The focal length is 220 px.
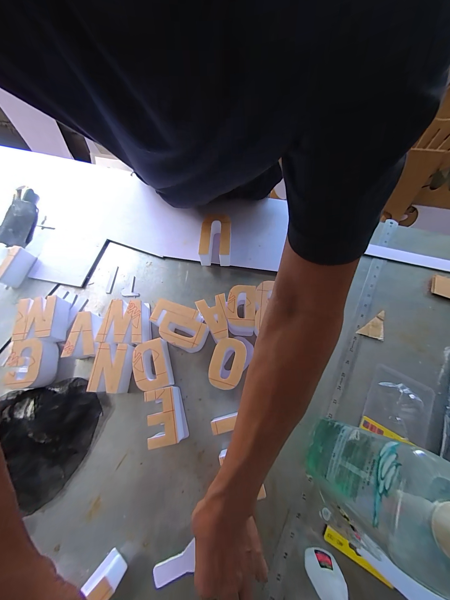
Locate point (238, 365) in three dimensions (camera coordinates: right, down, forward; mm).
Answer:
(22, 111, 378)

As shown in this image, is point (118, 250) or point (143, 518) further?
point (118, 250)

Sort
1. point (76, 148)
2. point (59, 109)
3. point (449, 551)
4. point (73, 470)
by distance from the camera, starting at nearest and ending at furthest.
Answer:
point (449, 551), point (59, 109), point (73, 470), point (76, 148)

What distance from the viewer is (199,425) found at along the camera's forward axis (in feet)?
1.258

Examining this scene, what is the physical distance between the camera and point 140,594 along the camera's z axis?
0.308 metres

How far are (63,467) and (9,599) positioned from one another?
224 mm

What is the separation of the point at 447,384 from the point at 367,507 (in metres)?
0.328

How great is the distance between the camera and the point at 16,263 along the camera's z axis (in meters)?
0.478

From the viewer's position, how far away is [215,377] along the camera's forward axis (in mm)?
371

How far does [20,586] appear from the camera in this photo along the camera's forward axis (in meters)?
0.174

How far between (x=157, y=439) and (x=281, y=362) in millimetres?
256

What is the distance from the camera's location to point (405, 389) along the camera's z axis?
1.249 feet

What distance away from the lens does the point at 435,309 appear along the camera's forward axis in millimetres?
455

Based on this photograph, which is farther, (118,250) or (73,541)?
(118,250)

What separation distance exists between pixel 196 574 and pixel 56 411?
304 mm

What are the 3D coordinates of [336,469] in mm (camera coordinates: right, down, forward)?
(135, 205, 269)

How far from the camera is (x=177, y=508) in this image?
13.61 inches

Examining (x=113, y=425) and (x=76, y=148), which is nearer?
(x=113, y=425)

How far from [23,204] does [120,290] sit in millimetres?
364

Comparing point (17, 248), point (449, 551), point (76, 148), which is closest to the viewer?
point (449, 551)

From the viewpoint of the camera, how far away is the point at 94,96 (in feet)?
0.688

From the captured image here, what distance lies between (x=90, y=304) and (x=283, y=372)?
438mm

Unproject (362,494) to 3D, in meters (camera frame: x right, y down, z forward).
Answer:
(0.133, 0.189, 0.215)
